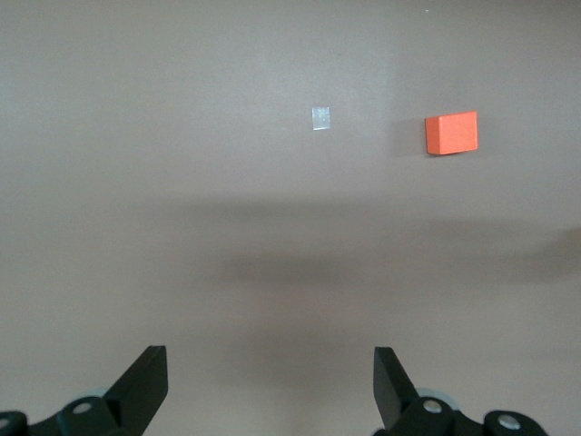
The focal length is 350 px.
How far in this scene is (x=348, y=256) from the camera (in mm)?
538

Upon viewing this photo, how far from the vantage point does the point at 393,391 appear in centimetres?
12.0

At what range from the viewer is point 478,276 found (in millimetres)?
546

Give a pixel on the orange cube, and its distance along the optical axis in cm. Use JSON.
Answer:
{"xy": [451, 133], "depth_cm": 45.2}

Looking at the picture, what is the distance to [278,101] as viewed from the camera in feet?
1.605

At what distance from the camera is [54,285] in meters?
0.548

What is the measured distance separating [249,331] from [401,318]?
24.5cm

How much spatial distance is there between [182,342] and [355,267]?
0.997ft

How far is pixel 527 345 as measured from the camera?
571 mm

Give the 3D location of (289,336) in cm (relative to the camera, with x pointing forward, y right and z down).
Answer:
(56.7, -0.7, 18.5)

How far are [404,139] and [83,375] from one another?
636 mm

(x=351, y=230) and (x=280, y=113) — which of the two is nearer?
(x=280, y=113)

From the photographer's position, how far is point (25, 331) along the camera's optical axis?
1.855 feet

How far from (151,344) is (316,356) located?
0.270 meters

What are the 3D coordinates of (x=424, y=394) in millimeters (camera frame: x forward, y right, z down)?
(591, 222, 292)

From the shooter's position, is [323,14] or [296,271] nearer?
[323,14]

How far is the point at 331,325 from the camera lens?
563 millimetres
